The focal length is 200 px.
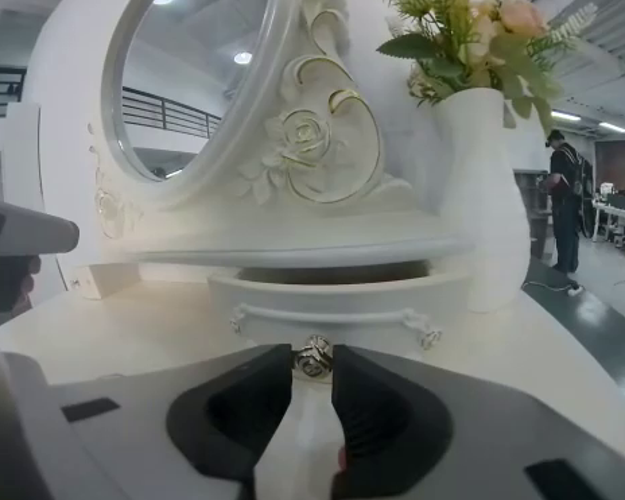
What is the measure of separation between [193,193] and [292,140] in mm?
173

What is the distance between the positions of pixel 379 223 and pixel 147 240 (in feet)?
1.44

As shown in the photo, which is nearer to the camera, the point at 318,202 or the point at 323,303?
the point at 323,303

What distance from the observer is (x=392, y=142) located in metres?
0.22

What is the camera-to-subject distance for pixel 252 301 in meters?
0.13

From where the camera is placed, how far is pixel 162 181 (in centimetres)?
30.4

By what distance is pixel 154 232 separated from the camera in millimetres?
345

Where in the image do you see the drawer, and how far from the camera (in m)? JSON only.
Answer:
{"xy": [337, 298], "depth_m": 0.112}

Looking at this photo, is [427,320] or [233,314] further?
[233,314]

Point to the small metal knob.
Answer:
[314, 359]

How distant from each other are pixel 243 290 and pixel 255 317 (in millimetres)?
19

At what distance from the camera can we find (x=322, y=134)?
0.663 ft

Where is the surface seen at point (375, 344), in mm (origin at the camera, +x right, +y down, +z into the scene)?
(37, 56, 113)

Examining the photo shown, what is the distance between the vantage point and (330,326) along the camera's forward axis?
0.383 feet

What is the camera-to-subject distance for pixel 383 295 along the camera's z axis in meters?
0.11

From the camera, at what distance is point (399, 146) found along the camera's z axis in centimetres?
21.9

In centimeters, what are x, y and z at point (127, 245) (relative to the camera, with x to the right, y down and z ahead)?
(-43.3, -0.7, 38.3)

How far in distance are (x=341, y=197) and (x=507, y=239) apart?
0.17 m

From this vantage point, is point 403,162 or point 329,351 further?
point 403,162
